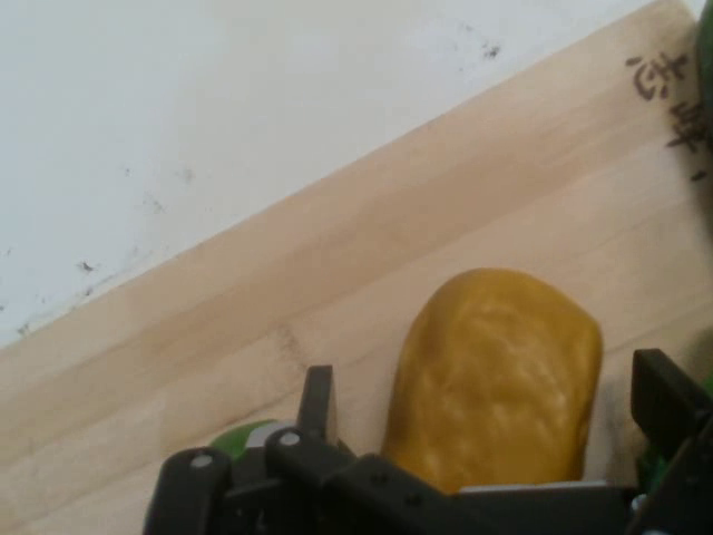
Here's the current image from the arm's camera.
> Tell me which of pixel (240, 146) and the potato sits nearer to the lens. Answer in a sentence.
I'd say the potato.
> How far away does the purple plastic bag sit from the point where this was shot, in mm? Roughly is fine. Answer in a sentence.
This image doesn't seem to have a purple plastic bag in it.
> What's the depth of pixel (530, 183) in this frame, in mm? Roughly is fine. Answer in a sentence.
I'd estimate 242 mm.
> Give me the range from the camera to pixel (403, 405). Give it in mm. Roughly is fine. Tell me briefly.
Maybe 200 mm.
